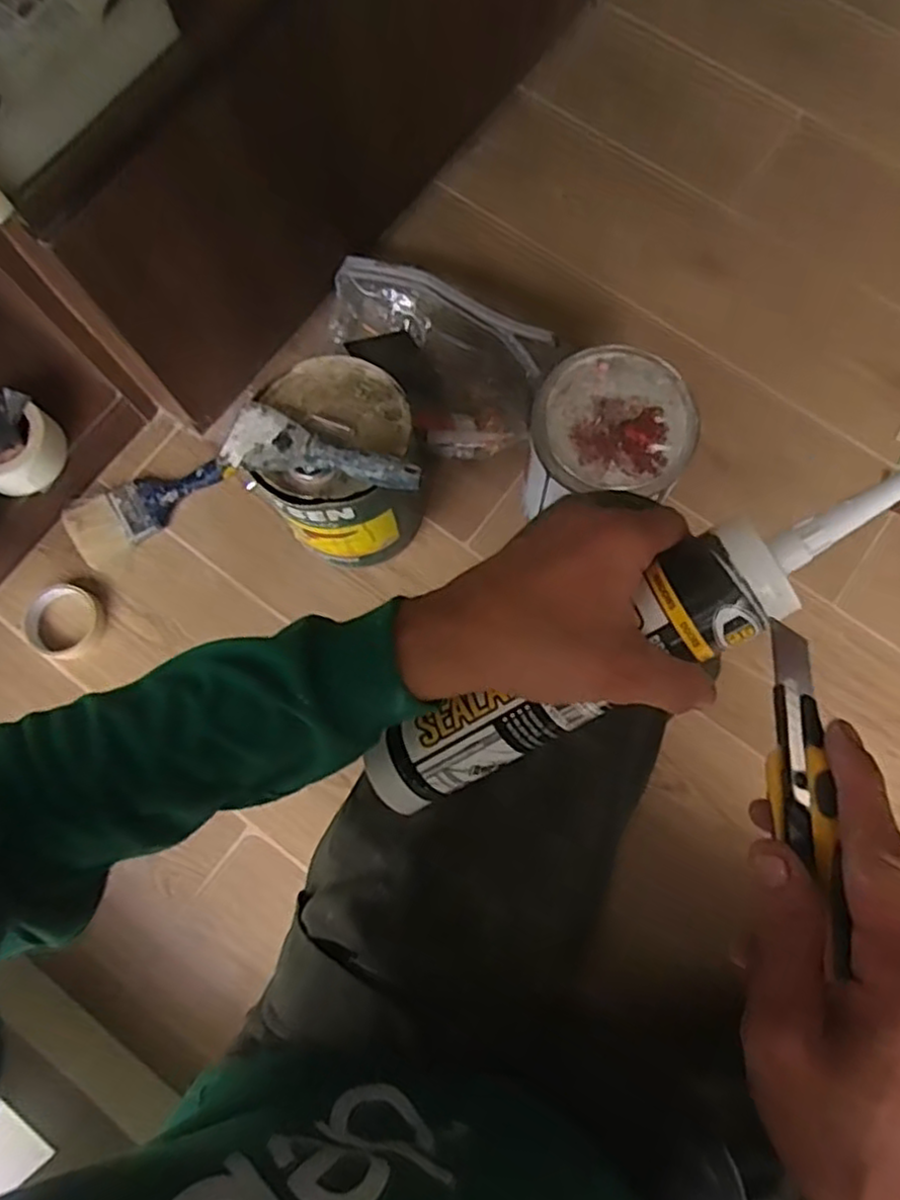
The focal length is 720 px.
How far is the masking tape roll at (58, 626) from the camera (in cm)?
85.1
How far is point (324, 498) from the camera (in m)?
0.70
